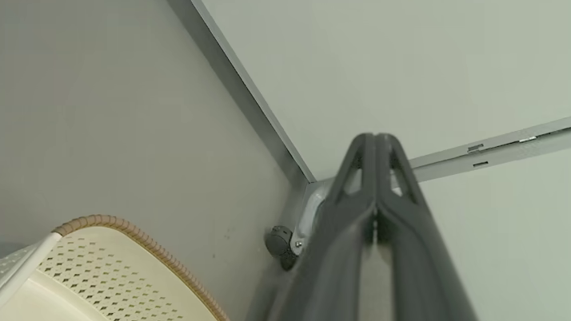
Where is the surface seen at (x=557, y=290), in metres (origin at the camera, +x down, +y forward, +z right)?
(0.385, 1.029, 0.781)

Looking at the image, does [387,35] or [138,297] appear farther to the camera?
[387,35]

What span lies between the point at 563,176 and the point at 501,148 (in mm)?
168

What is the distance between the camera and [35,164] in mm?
551

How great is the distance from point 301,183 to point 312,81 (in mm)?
364

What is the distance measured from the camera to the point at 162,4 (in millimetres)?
806

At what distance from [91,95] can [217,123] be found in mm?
274

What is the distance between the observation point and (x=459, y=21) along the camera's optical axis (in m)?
0.658

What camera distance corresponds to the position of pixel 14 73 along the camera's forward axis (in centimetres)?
55.0

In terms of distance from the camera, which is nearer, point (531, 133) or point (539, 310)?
point (531, 133)

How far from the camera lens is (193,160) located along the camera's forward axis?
782 mm

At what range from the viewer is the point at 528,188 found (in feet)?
2.768

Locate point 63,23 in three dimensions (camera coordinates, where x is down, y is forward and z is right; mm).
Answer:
(-204, 620, -324)

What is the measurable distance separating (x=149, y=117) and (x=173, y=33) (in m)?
0.204

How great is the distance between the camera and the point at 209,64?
889 millimetres

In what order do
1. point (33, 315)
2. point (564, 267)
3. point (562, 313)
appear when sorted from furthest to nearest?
point (562, 313), point (564, 267), point (33, 315)

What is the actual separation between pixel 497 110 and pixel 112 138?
0.709 m

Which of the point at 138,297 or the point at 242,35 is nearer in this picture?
the point at 138,297

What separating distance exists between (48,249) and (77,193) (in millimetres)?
233

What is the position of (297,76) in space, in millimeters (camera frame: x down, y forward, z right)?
(-178, 821, 26)

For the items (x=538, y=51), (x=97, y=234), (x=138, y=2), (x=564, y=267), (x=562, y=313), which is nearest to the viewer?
(x=97, y=234)

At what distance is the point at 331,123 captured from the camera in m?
0.875

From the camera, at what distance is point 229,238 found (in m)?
0.819
